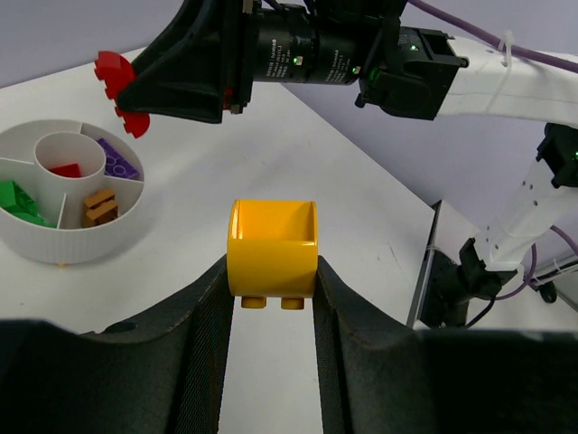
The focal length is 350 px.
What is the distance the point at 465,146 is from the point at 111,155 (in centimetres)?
72.5

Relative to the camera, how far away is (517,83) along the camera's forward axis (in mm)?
317

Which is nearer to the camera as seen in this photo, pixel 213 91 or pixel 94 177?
pixel 213 91

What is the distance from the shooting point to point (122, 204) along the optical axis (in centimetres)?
40.8

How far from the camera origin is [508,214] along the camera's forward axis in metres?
0.50

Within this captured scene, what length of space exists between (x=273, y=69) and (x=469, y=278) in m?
0.50

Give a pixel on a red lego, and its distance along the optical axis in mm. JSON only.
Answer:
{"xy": [66, 168], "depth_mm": 378}

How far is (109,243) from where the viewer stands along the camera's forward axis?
39.1 centimetres

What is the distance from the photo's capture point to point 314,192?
682mm

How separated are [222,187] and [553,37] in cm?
64.2

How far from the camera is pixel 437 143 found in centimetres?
81.7

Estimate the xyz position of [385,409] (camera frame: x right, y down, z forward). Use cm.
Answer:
(1.4, 2.6, 4.9)

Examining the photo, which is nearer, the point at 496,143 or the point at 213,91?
the point at 213,91

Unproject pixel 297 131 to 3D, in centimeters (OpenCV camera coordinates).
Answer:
(2.1, -19.1, 77.0)

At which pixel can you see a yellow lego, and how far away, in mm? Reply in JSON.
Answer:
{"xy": [272, 249], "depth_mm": 124}

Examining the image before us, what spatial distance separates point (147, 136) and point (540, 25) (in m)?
0.71

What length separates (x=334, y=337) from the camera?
73 millimetres

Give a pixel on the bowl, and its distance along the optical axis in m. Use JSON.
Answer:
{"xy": [63, 249], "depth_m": 0.354}

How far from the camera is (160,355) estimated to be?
0.06 m

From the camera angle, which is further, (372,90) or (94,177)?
(94,177)
